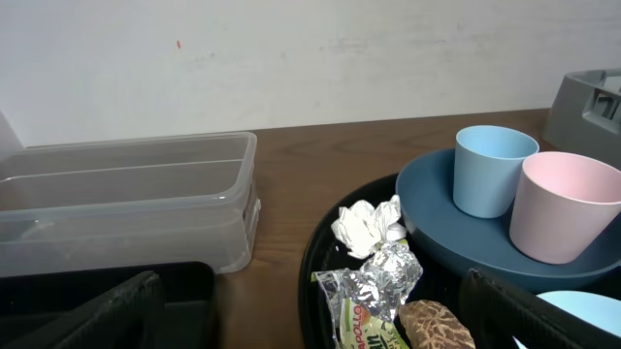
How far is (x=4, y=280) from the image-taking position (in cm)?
26.9

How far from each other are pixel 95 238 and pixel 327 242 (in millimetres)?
216

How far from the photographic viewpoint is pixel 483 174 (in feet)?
1.013

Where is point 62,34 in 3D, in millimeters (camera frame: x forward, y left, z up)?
(512, 411, 231)

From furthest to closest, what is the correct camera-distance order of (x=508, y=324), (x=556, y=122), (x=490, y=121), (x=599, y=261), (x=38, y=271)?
1. (x=490, y=121)
2. (x=556, y=122)
3. (x=38, y=271)
4. (x=599, y=261)
5. (x=508, y=324)

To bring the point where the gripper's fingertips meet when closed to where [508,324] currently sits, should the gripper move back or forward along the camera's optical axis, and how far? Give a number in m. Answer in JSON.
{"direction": "back", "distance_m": 0.022}

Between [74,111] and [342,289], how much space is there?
606 millimetres

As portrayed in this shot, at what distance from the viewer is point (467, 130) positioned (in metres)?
0.343

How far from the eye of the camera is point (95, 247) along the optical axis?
0.289 meters

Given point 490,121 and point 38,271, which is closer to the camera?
point 38,271

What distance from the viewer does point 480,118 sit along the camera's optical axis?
592 millimetres

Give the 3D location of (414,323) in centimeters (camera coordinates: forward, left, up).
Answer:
(22.7, -7.4, -10.8)

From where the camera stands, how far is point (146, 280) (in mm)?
86

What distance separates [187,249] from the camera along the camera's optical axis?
0.294 metres

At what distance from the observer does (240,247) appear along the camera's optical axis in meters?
0.302

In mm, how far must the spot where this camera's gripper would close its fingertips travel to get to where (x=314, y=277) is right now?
195

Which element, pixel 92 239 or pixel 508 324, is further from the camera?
pixel 92 239

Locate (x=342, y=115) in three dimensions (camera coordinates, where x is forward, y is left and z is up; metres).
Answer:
(0.606, -0.056, 0.113)

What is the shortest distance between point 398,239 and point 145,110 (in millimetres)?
516

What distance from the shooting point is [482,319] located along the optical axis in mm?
85

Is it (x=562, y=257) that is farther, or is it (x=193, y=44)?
(x=193, y=44)

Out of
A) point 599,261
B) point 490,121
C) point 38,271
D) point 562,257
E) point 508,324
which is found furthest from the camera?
point 490,121

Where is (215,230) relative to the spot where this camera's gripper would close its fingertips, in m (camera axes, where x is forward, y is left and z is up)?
(0.186, 0.086, -0.016)

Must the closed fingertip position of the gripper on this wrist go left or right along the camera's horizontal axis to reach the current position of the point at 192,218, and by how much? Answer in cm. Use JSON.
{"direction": "left", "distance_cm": 10.3}

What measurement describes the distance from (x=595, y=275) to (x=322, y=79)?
0.462 metres

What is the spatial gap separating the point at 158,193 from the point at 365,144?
322mm

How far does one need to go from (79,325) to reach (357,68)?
56.0 centimetres
